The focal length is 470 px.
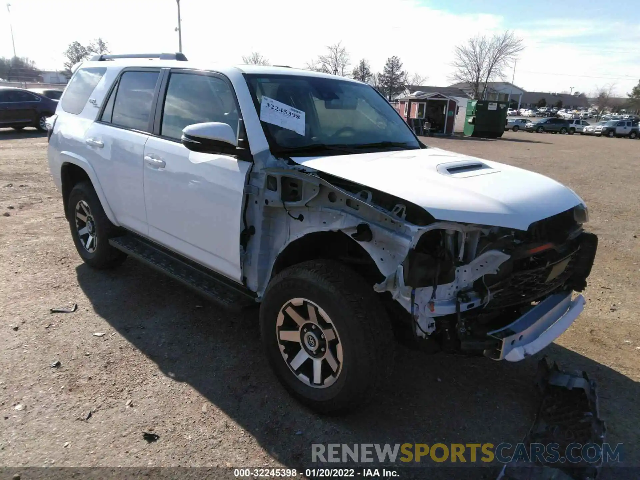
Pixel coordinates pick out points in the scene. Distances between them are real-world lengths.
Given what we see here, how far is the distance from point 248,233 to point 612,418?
2.57 meters

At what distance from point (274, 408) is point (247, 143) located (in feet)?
5.54

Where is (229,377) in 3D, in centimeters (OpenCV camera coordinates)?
(-62, 94, 321)

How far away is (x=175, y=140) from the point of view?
11.7 feet

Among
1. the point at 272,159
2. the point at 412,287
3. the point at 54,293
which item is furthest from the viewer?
the point at 54,293

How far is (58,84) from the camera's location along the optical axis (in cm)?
5228

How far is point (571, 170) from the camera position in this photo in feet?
46.5

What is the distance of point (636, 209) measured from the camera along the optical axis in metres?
8.52

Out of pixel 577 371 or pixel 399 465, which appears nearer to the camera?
pixel 399 465

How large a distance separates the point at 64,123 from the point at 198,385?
131 inches

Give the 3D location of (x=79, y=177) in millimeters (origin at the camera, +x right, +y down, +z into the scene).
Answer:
(-2543, -661, 4945)

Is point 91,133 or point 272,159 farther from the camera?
point 91,133

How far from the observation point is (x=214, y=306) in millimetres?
4230

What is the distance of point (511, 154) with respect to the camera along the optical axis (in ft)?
65.1

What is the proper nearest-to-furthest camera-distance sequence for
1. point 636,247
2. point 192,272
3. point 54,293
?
point 192,272 < point 54,293 < point 636,247

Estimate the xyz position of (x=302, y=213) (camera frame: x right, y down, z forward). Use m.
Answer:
(-0.10, -0.16, 2.84)

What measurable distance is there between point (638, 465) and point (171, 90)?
3.97 metres

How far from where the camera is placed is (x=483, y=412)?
2965 millimetres

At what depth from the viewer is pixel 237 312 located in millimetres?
3258

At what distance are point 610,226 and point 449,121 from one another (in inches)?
982

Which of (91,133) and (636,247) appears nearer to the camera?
(91,133)

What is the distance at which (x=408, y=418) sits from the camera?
9.44 ft

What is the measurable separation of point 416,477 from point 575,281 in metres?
1.66
